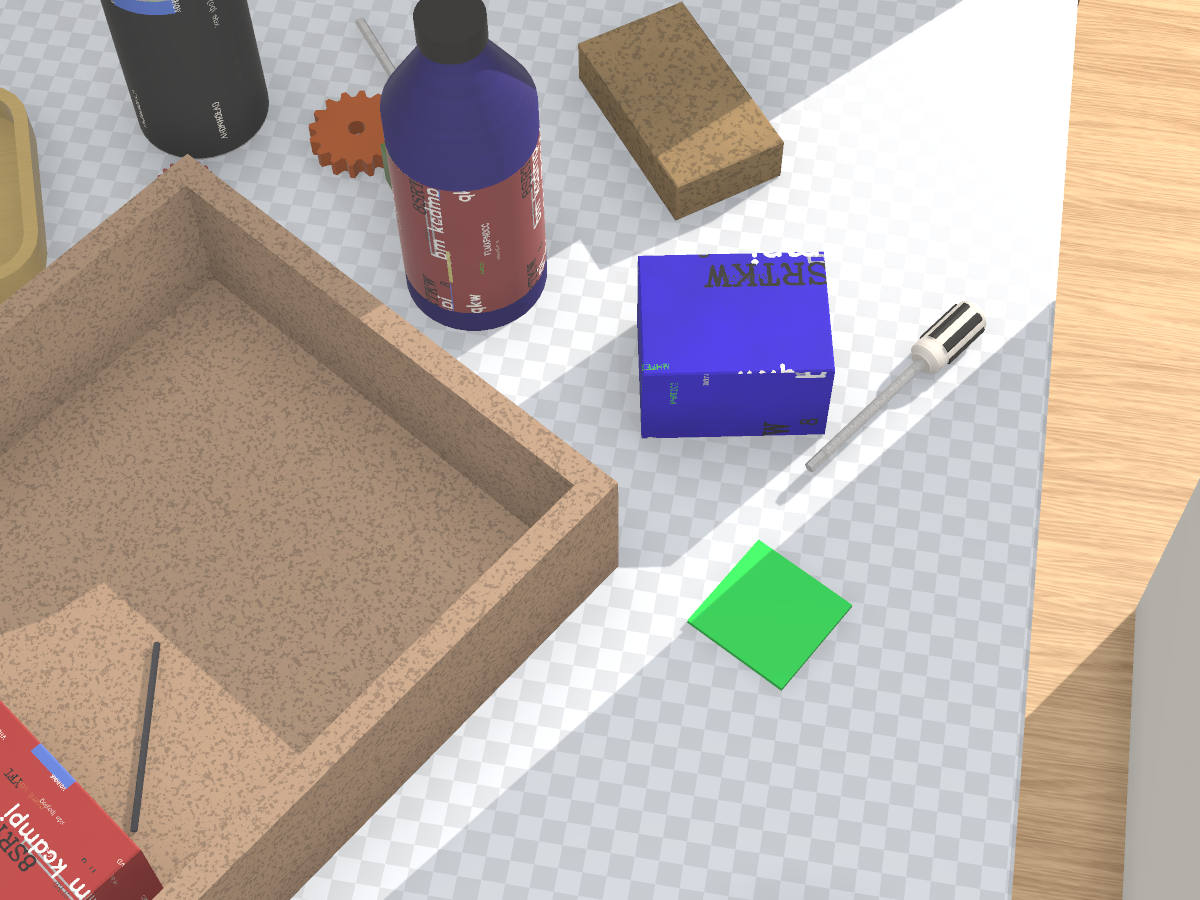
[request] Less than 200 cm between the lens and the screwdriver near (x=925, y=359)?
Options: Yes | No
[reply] Yes
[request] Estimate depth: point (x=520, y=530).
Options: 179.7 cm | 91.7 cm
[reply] 91.7 cm
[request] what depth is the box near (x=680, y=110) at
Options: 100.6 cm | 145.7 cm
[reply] 100.6 cm
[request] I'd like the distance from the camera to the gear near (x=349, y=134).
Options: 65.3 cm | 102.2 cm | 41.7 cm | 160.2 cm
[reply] 102.2 cm
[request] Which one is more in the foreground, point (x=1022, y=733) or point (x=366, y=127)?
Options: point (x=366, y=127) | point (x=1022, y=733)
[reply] point (x=1022, y=733)
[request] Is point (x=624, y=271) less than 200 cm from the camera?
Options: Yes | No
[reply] Yes
